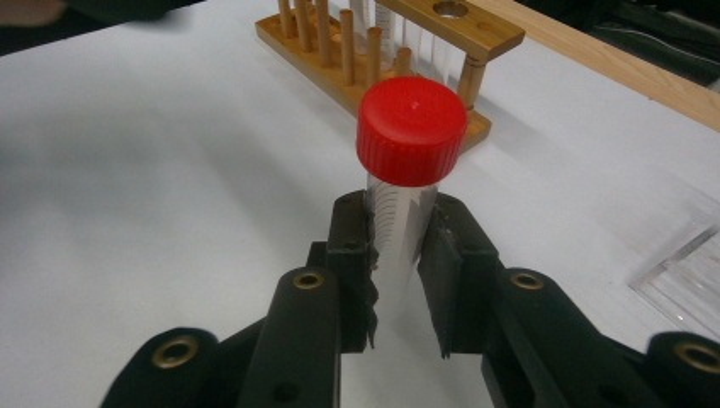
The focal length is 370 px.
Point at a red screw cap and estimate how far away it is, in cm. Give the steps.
Location: (411, 114)
Endpoints: (411, 77), (411, 186)
Size in the image = 186 - 77 = 109 px
Actual size ~ 1.8 cm
Distance from the camera = focal length * actual size / size in the image = 370 * 1.8 / 109 = 6.1 cm
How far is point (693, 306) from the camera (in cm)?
20.1
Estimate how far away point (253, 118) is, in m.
0.297
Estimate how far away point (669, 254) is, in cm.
22.5
